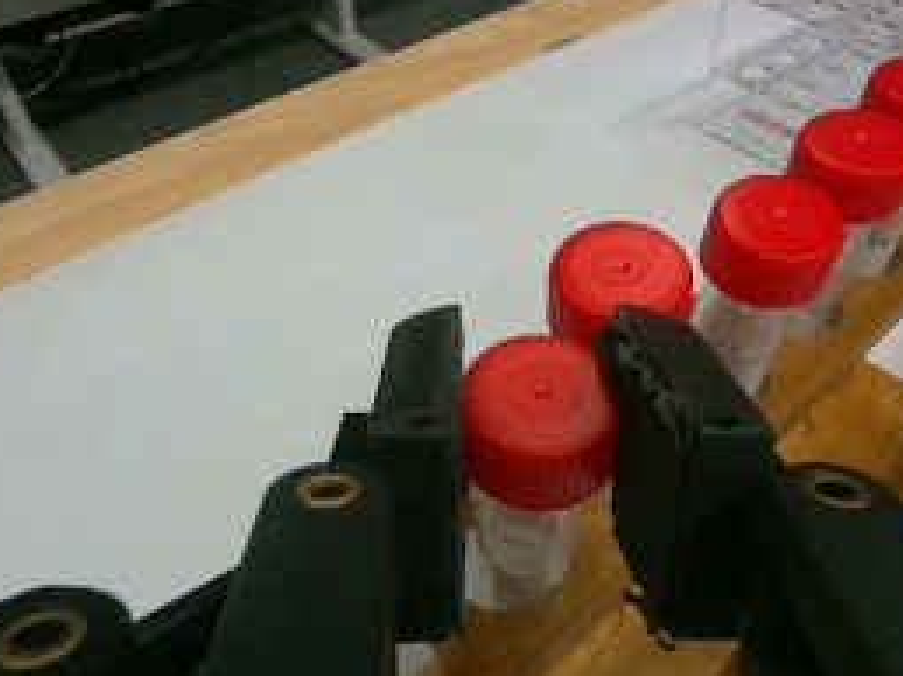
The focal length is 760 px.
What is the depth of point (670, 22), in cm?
47.5
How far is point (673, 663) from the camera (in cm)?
18.6
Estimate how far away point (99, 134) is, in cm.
157.8
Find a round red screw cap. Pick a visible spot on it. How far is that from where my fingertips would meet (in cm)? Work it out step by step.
Where the fingertips would meet: pixel (530, 398), depth ≈ 11.4 cm
Round red screw cap: pixel (621, 267), depth ≈ 10.3 cm
Ahead = object depth - fingertip depth = 10.3 - 11.4 = -1.1 cm
Right of the fingertips ≈ 1.1 cm
Down from the fingertips ≈ -1.8 cm
Distance = √(ahead² + right² + down²) = √((-1.1)² + 1.1² + (-1.8)²) = 2.4 cm
